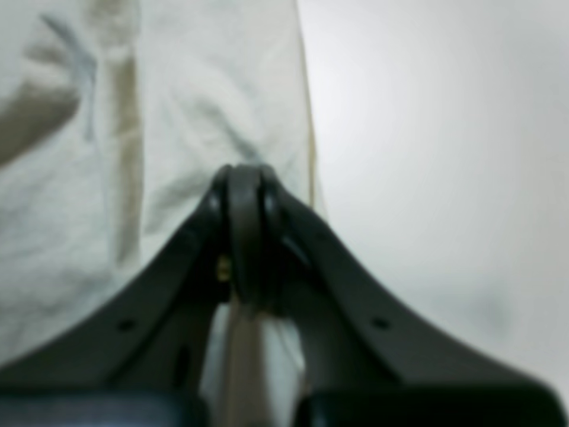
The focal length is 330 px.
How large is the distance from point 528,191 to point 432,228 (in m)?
0.036

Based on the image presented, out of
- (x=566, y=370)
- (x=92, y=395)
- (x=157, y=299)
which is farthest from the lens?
(x=566, y=370)

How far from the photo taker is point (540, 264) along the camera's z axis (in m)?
0.125

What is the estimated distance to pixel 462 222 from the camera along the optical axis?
0.427 ft

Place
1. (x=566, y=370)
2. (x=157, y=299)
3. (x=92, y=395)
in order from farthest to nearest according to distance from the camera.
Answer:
1. (x=566, y=370)
2. (x=157, y=299)
3. (x=92, y=395)

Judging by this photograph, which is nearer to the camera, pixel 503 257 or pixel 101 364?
pixel 101 364

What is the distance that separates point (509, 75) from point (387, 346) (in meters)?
0.130

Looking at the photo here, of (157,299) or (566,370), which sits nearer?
(157,299)

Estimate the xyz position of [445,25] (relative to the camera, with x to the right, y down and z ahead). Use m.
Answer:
(0.065, -0.077, 0.139)

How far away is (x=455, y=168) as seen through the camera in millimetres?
133

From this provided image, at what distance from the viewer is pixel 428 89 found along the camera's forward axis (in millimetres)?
137

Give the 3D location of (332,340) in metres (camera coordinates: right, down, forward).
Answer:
(0.010, 0.026, 0.069)

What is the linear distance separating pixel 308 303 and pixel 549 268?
9.9 centimetres

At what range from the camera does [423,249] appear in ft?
0.432

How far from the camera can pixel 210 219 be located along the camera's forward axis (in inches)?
3.45

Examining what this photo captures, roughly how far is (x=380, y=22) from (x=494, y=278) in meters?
0.113

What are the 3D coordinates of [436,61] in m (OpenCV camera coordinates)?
(0.061, -0.062, 0.138)

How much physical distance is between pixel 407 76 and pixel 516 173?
0.184 feet

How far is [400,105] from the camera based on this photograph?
13.9 cm

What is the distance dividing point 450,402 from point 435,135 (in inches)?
4.62

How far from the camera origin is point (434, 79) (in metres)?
0.137

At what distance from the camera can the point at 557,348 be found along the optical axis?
0.122m

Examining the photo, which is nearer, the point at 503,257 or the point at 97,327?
the point at 97,327
